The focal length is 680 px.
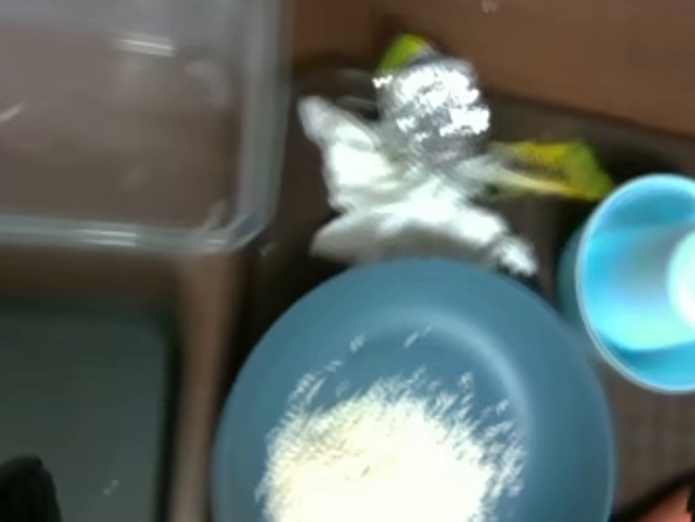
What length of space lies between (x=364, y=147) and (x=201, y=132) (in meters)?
0.089

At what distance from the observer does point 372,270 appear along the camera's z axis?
1.112ft

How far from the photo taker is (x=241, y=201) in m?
0.366

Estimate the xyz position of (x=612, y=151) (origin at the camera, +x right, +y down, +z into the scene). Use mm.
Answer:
(170, -70, 426)

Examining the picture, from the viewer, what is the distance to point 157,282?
1.181 feet

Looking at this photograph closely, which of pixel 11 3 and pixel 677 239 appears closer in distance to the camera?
pixel 677 239

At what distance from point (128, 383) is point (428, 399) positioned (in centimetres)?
16.1

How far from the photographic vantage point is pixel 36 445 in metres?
0.338

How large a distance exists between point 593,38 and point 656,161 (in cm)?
9.0

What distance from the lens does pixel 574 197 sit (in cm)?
41.3

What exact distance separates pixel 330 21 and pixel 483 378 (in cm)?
22.7

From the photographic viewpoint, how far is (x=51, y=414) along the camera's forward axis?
1.118 ft

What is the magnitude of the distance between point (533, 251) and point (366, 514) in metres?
0.179

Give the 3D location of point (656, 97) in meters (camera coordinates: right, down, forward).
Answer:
(0.205, -0.109, 0.439)

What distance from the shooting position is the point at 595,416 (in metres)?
0.353

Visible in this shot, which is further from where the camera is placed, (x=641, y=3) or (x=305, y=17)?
(x=641, y=3)

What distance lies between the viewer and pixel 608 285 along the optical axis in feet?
1.188

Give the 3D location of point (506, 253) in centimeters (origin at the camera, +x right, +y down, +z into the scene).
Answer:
(9.2, -0.4, 38.8)

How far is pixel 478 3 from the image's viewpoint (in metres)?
0.421

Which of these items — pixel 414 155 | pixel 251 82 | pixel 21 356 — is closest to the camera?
pixel 251 82

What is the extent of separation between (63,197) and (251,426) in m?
0.154

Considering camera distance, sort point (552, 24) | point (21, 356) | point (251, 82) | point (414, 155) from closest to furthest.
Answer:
1. point (251, 82)
2. point (21, 356)
3. point (414, 155)
4. point (552, 24)
